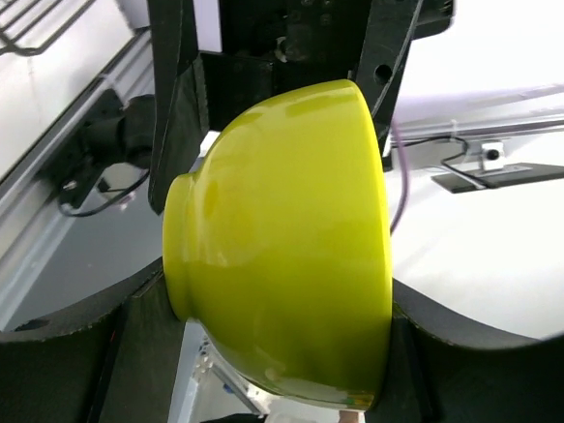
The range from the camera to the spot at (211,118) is 23.0 centimetres.
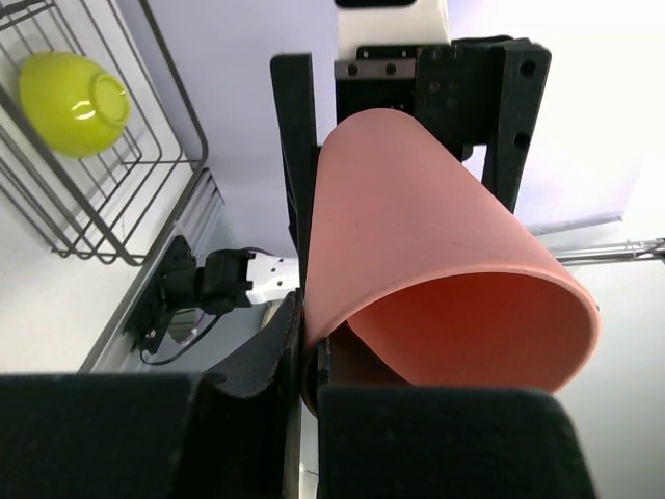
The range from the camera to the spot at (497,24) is 63.3 centimetres.
